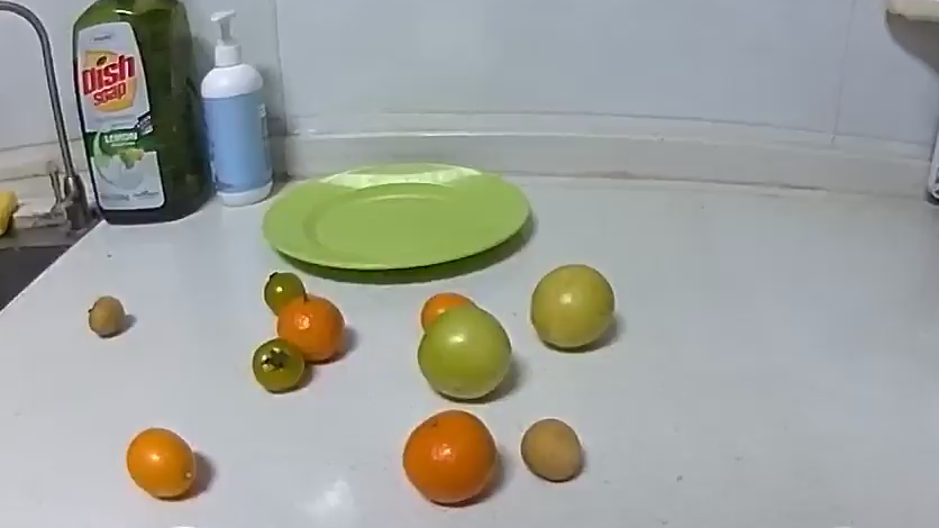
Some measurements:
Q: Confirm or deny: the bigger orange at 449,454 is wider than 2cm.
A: yep
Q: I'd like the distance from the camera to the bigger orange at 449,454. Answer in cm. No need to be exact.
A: 30
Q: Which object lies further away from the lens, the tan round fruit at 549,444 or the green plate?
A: green plate
